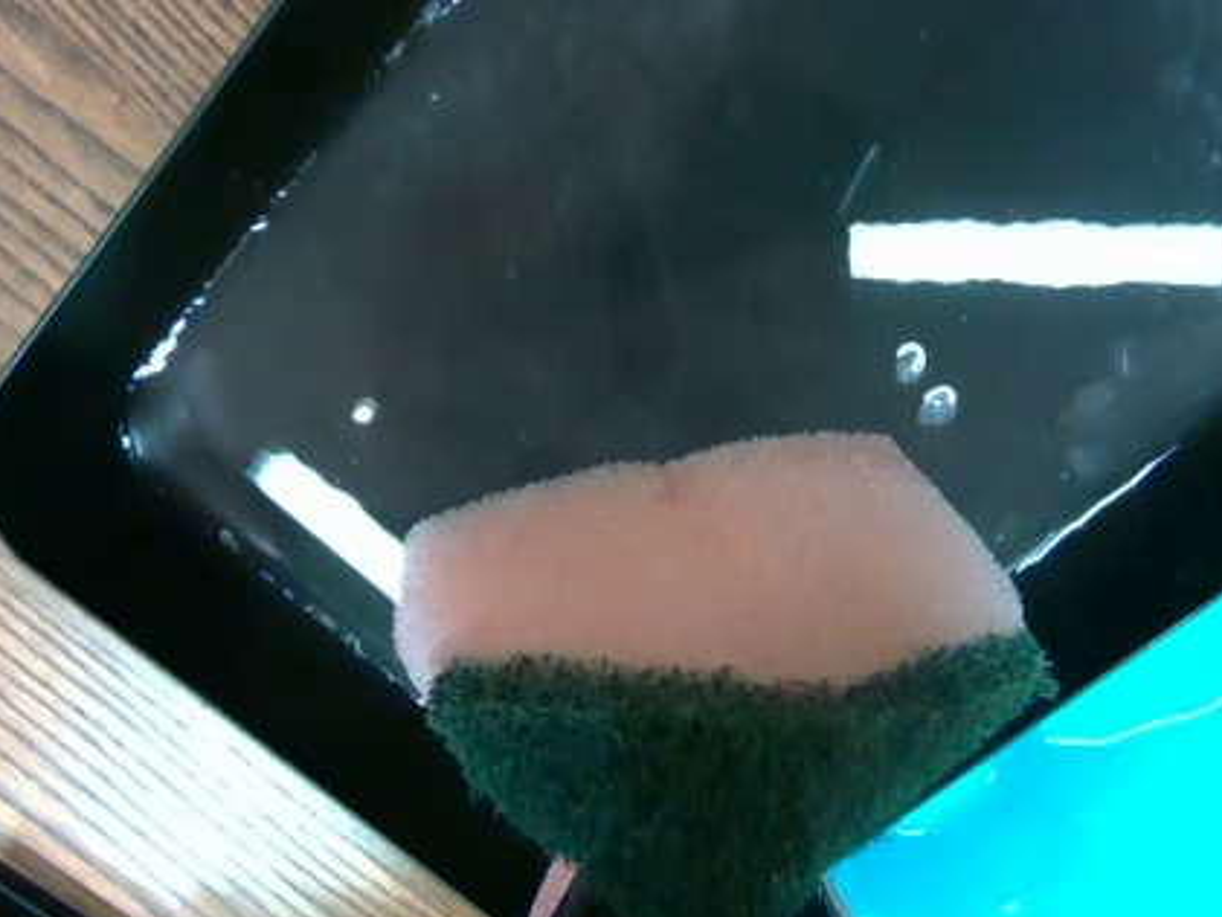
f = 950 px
Question: how wide would u say the sponge is
A: 8.4 centimetres
B: 4.7 centimetres
C: 15.2 centimetres
D: 2.6 centimetres
Answer: B: 4.7 centimetres

